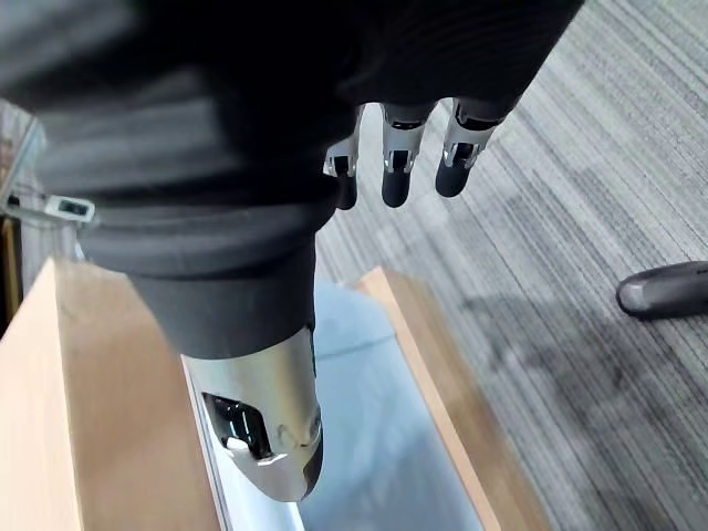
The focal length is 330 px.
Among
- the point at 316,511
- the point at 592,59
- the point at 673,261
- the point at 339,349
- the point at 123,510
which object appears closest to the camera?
the point at 123,510

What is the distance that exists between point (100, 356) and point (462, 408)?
0.467m

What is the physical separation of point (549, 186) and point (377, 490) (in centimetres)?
53.2

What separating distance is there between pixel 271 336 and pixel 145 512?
0.157 m

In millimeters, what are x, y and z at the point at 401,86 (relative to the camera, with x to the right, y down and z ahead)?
(12, -40, 71)

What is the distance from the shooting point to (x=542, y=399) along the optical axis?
52.6 centimetres

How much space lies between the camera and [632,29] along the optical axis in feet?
1.743

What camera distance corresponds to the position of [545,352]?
0.531 m

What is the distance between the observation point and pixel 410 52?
0.203 ft

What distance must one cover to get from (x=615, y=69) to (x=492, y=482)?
666 millimetres

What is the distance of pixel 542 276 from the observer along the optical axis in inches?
21.46

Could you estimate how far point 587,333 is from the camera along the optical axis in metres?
0.507

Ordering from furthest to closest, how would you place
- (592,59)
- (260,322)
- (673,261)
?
(592,59), (673,261), (260,322)

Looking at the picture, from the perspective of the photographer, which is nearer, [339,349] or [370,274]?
[339,349]

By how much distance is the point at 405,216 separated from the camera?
68.1cm

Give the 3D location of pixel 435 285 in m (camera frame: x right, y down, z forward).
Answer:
(0.171, 0.017, 0.634)

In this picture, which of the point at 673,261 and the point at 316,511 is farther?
the point at 673,261

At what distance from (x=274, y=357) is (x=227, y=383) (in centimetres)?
1.0

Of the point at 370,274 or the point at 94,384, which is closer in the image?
the point at 94,384

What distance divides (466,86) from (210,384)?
0.280 ft

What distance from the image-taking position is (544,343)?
1.749ft

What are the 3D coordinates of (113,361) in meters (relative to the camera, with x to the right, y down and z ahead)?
(-0.126, 0.046, 0.181)

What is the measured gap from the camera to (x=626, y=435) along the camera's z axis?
46.9 centimetres
